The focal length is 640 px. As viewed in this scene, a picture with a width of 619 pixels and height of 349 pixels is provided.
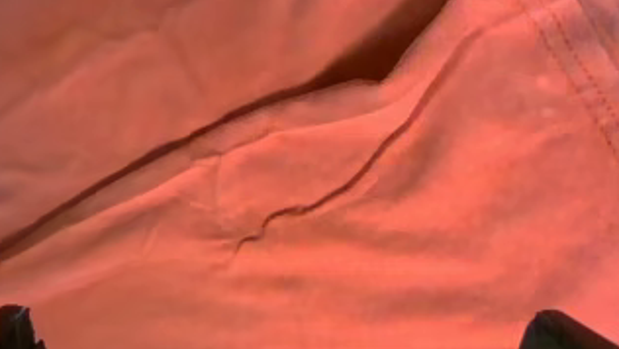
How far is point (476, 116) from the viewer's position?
0.227 m

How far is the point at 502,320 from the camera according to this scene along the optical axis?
0.255m

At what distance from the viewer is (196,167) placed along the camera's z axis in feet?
0.913

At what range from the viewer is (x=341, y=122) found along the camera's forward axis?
24.7 cm

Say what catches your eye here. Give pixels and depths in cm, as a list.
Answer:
- shirt (243, 51): 25.1 cm

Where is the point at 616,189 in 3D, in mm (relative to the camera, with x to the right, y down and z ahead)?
(103, 4, 220)

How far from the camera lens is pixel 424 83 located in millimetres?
227

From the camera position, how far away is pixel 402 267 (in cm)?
26.1

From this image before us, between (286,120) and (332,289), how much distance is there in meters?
0.075

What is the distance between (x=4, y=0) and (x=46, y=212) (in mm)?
109

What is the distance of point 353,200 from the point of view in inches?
10.13

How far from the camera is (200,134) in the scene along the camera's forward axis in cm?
27.3

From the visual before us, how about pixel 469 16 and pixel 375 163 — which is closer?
pixel 469 16

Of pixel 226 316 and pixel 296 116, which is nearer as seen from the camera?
pixel 296 116

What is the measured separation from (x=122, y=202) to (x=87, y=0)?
0.095 meters

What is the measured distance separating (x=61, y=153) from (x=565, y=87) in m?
0.227

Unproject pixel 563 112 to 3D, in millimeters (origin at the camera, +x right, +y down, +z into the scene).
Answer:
(85, -21, 217)

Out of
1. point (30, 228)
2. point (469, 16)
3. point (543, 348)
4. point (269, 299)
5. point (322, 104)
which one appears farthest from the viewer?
point (30, 228)
